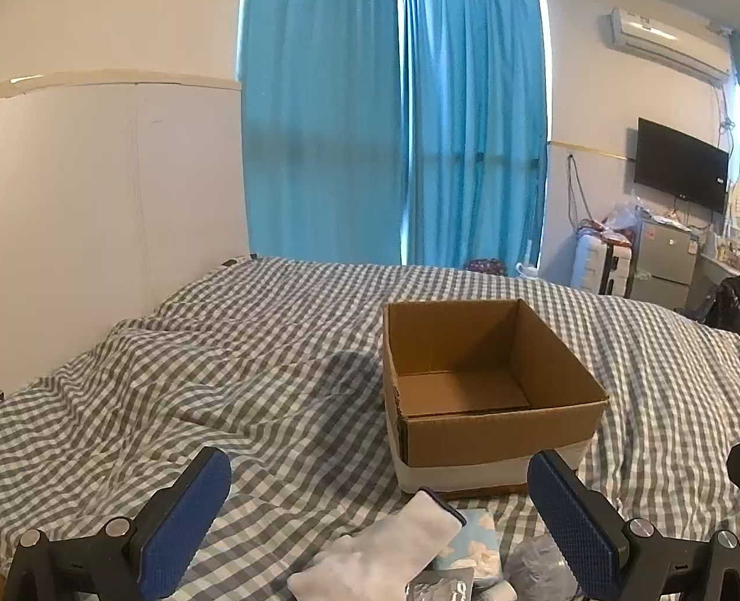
(1) Which object has the greater depth, pixel (275, 406) or pixel (211, 80)?
Solution: pixel (211, 80)
(2) Estimate depth: pixel (315, 471).
Solution: 31.0 cm
(3) Is pixel (404, 140) in excess of 400 cm from the lens?
Solution: no
(4) Quick one: pixel (356, 174) nearer the lens than pixel (308, 396)?
Solution: no
(5) I'd like the distance from the camera to pixel (421, 65).
Solution: 199.8 cm
